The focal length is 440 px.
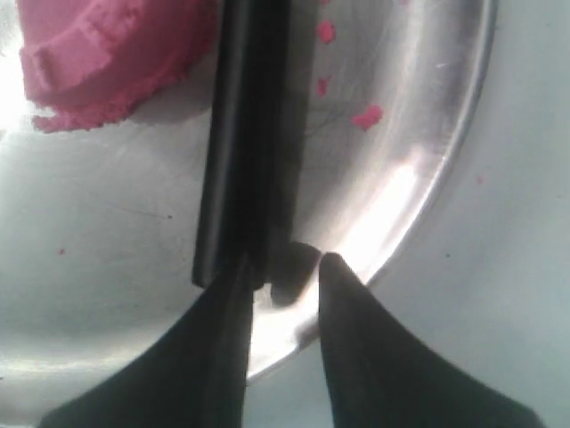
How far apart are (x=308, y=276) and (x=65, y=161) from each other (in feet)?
0.272

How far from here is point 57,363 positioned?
144 millimetres

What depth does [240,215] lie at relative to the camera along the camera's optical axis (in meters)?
0.128

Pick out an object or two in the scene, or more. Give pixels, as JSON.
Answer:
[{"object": "black knife", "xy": [250, 134]}]

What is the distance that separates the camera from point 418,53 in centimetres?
13.2

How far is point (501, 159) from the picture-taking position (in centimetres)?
13.8

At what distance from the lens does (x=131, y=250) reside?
0.138 metres

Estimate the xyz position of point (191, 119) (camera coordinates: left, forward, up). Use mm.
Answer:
(28, 133, 22)

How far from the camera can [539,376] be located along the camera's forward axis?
146 millimetres

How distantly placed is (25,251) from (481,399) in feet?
0.439

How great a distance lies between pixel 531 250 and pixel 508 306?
2.0 cm

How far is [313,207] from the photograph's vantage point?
0.137 m

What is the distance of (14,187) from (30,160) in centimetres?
1.0

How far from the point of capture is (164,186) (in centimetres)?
13.5

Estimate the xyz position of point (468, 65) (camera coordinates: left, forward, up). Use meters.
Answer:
(-0.055, 0.132, 0.038)
